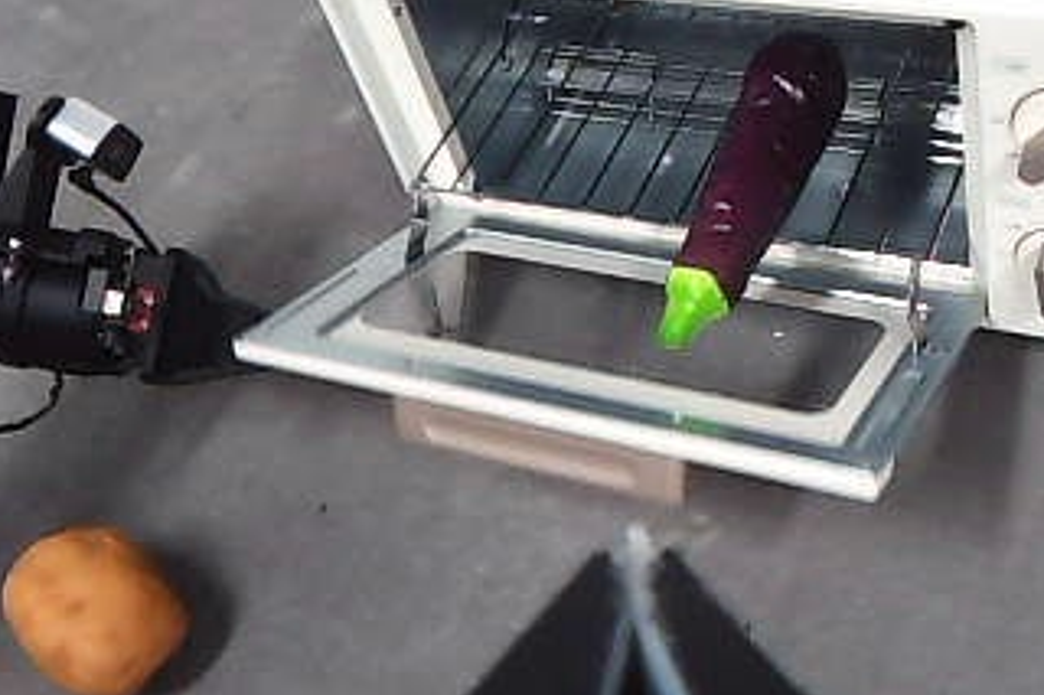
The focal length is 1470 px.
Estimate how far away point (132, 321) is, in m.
0.640
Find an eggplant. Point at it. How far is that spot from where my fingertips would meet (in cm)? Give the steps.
Where the fingertips would meet: at (638, 586), depth ≈ 13.4 cm
Eggplant: at (752, 177), depth ≈ 60.8 cm
Ahead = object depth - fingertip depth = 60.8 - 13.4 = 47.4 cm
Right of the fingertips ≈ 4.6 cm
Down from the fingertips ≈ -7.7 cm
Total distance = √(ahead² + right² + down²) = √(47.4² + 4.6² + (-7.7)²) = 48.2 cm
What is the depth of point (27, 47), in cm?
99.1
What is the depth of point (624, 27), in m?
0.791
